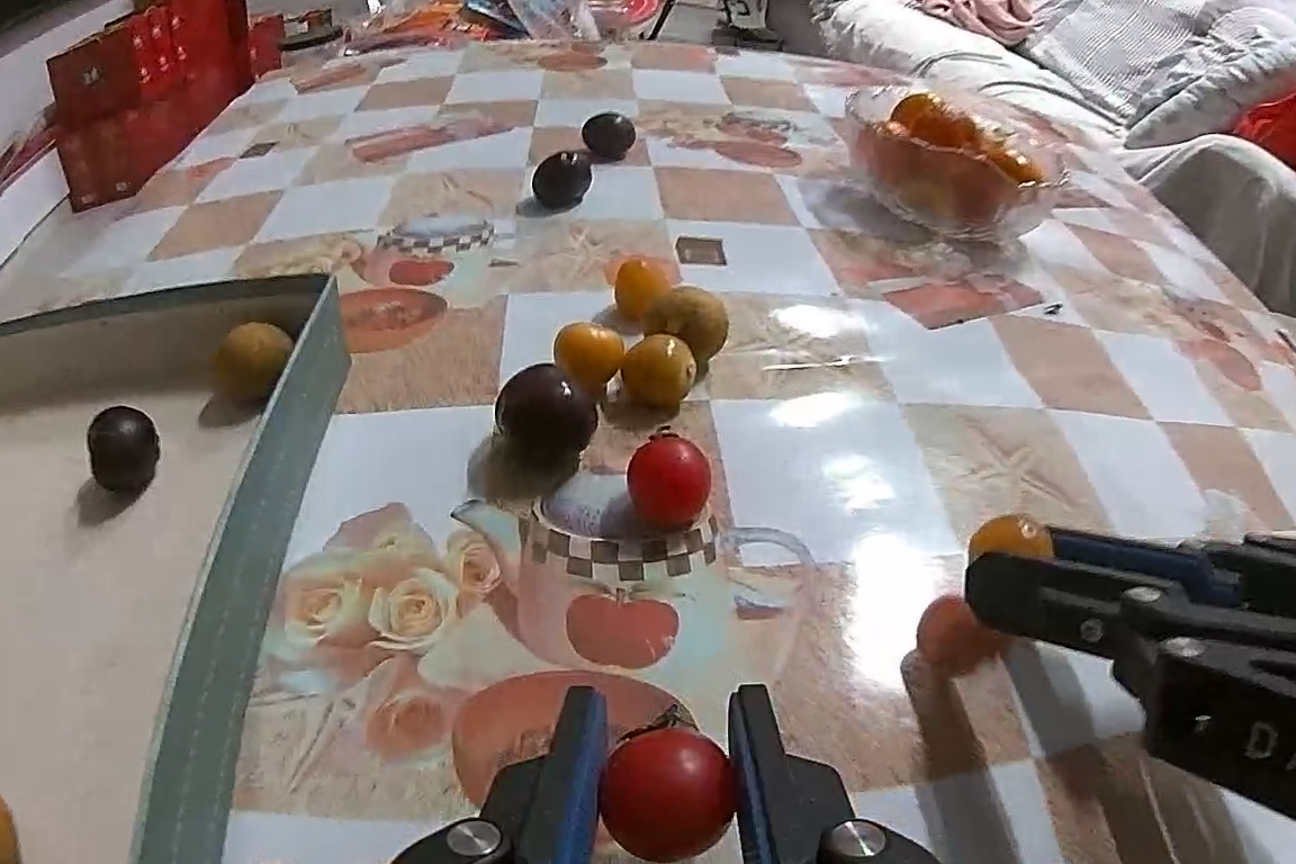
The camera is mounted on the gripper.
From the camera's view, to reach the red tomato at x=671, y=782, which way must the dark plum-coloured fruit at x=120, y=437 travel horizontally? right
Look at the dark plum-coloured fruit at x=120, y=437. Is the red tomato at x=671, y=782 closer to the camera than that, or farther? closer
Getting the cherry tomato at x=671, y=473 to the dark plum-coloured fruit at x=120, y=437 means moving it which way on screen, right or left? left
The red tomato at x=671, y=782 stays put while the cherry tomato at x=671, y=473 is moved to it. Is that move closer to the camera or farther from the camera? closer
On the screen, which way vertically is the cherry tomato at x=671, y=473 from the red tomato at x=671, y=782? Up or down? up
